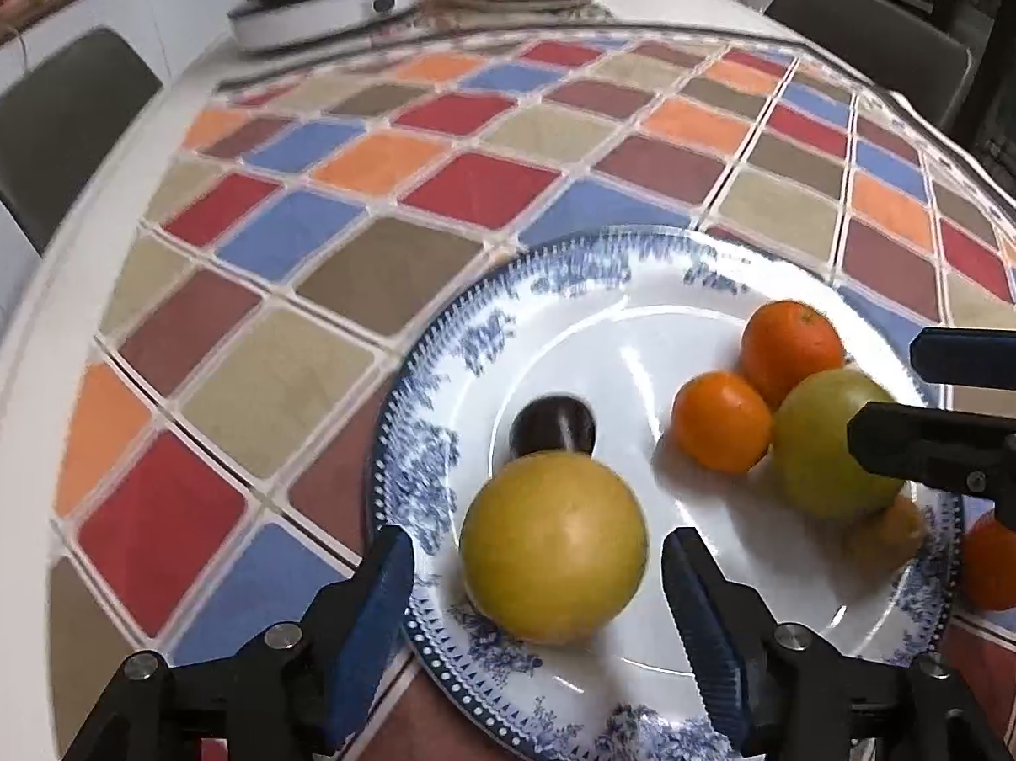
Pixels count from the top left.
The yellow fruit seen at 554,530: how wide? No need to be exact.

4 centimetres

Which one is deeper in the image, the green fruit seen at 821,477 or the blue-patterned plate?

the blue-patterned plate

